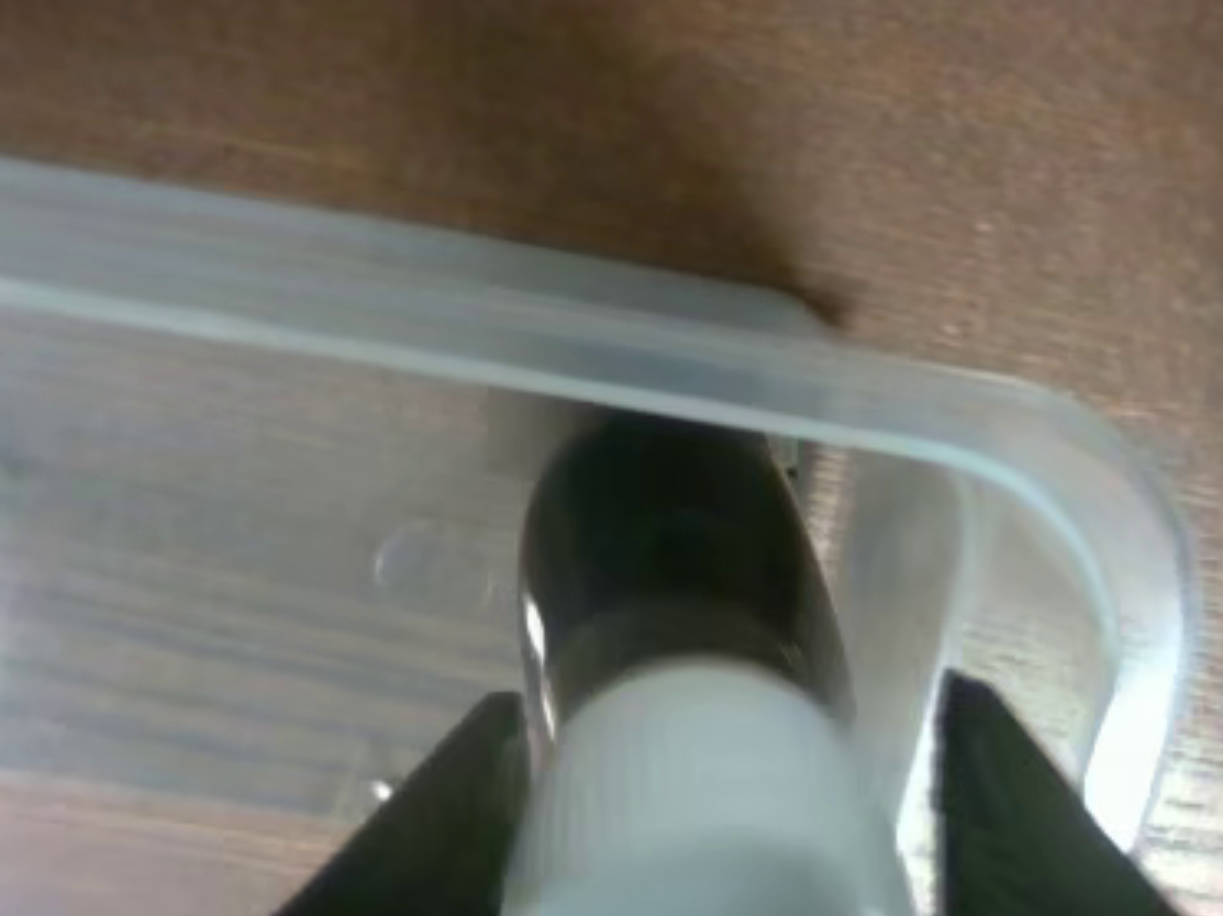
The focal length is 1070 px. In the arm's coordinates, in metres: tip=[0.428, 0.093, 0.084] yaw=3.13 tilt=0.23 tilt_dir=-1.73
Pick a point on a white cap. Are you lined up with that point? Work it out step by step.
White cap: at (710, 838)
Going straight down, the gripper lands at: (687, 751)
Gap right in the image ~ 0.001 m
Gap up in the image ~ 0.007 m (measured in the arm's xy plane; from this camera angle, the point appears below the landing spot)
Image right, in the arm's axes = (cos(yaw), sin(yaw)) = (cos(3.13), sin(3.13)) = (-1.000, 0.012)
Image up, in the arm's axes = (-sin(yaw), cos(yaw)) = (-0.012, -1.000)
Move = gap right * image right + gap up * image up = 0.001 * (-1.000, 0.012) + 0.007 * (-0.012, -1.000) = (-0.001, -0.007) m
Goal = tip + move = (0.428, 0.093) + (-0.001, -0.007) = (0.427, 0.086) m
Length of the move = sqrt((-0.001)**2 + (-0.007)**2) = 0.007 m
Lined up (within 0.02 m)? 0.007 < 0.02, so yes
